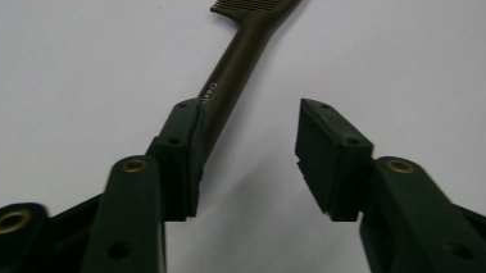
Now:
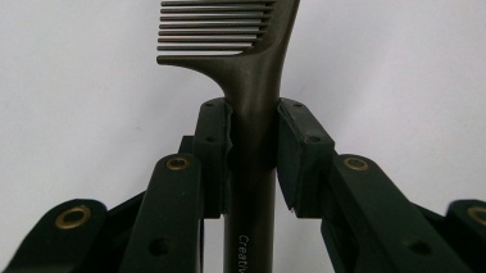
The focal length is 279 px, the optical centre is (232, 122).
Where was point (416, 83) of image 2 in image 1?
[442, 5]
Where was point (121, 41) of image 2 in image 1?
out of view
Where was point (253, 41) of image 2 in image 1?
moved
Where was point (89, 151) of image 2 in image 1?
[108, 18]
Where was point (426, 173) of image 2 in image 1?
[447, 77]
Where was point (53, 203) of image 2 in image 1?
[60, 51]
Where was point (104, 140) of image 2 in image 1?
[126, 11]
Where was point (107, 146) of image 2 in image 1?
[126, 16]
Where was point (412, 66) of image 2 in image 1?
out of view
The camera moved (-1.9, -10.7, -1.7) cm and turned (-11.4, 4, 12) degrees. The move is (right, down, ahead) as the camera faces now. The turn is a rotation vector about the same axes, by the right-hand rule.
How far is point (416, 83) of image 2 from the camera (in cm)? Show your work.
Same point in image 1: (442, 5)
Lens distortion: small
Corrected for the turn = (442, 5) rotated by (11.4, -4, -12) degrees = (401, -104)
Shift in y = -104 - 83 = -187 px
Pixels from centre = -104 - 122 = -226 px
Depth = (focal length * move down - pixels from centre * move ahead) / shift = (279 * (-10.7) - (-226) * (-1.7)) / (-187) = (-2985.3 - 384.2) / (-187) = -3369.5 / (-187) = 18.0 cm
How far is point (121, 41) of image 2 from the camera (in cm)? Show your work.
Same point in image 1: out of view, so can't triangulate
Depth ~ 20.5 cm
